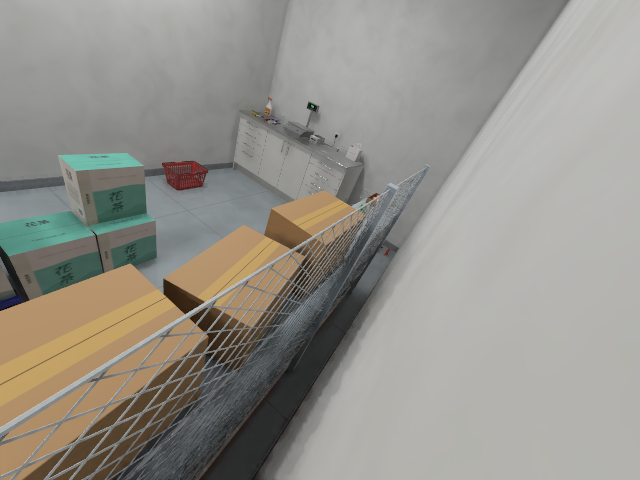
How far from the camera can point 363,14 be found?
8.991 feet

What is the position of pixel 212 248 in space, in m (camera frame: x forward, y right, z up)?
(0.586, -0.267, -0.021)

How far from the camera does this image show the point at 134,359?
31.7cm

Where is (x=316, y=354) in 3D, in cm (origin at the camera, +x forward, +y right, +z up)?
(177.5, -2.6, -86.1)

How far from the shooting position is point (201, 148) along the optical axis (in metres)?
3.231

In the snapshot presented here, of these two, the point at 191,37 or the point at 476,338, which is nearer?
the point at 476,338

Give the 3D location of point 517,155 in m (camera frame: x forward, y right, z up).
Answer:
(0.252, 0.211, 0.090)

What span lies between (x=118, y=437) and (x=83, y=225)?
5.753ft

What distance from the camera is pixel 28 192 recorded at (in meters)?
2.038

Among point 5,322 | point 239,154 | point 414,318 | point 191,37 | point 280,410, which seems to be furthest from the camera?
point 239,154

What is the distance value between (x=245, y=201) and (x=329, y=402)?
3.055 meters

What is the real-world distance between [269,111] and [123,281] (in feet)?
12.503

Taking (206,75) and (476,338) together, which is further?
(206,75)

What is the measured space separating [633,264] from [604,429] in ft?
0.140

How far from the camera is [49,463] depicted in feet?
0.763

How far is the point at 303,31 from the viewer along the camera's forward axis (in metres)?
3.127

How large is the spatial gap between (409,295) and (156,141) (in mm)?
3342

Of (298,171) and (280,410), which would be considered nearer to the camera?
(280,410)

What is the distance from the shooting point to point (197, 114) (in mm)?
2930

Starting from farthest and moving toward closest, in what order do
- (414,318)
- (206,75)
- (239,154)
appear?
(239,154), (206,75), (414,318)

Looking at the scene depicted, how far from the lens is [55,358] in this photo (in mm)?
290

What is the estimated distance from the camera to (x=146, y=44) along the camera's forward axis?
7.167ft

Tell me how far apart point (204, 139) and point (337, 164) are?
6.118ft
